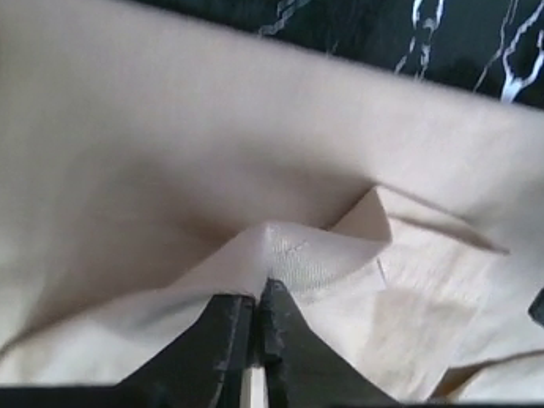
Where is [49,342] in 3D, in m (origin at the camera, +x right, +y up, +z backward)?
(-0.058, -0.036, -0.160)

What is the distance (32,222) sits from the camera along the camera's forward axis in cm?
14.6

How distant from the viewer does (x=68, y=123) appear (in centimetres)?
14.2

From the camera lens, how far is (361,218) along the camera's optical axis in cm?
20.1

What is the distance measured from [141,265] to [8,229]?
0.039m

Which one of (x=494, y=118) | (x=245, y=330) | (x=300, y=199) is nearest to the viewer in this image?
(x=245, y=330)

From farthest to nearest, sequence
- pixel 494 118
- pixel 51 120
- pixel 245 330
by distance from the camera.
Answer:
1. pixel 494 118
2. pixel 51 120
3. pixel 245 330

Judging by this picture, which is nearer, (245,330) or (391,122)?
(245,330)

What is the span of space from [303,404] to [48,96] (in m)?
0.095

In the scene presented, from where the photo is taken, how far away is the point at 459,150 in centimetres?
22.0

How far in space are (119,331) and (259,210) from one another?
0.053 m

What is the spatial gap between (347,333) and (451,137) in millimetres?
80

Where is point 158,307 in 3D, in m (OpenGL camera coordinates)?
(-0.031, -0.029, -0.169)

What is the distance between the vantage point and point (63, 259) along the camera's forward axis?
15.5 cm

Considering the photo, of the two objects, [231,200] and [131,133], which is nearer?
[131,133]

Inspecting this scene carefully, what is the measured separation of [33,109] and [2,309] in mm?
51

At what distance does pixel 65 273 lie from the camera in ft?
0.517

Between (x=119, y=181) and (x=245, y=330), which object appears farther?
(x=119, y=181)

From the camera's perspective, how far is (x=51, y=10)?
0.425 ft

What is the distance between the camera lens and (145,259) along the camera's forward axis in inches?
6.69

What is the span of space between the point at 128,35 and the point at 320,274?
0.091 metres

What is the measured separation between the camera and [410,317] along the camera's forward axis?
0.239 meters

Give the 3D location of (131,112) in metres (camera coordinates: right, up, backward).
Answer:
(-0.034, 0.022, -0.149)
